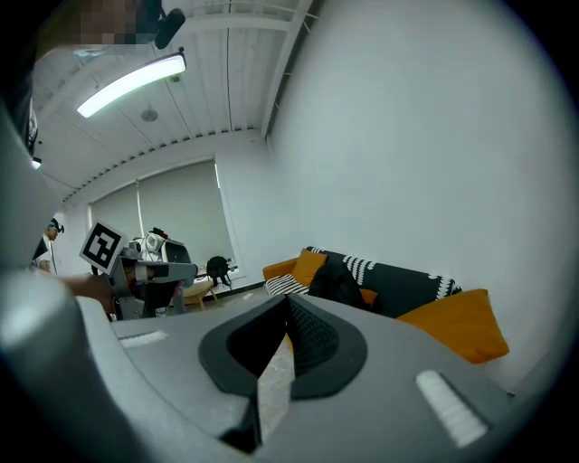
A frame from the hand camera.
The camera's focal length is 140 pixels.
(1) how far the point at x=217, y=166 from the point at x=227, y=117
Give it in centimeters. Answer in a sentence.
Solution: A straight line from the point at x=217, y=166 to the point at x=227, y=117 would be 81 centimeters long.
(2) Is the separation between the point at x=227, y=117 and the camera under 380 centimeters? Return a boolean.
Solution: True
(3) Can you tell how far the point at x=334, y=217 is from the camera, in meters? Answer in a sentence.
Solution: From the lens, the point at x=334, y=217 is about 1.14 meters away.
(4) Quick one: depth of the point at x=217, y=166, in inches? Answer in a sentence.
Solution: The camera sees the point at x=217, y=166 at a depth of 79 inches.
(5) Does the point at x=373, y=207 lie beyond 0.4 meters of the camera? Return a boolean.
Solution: True
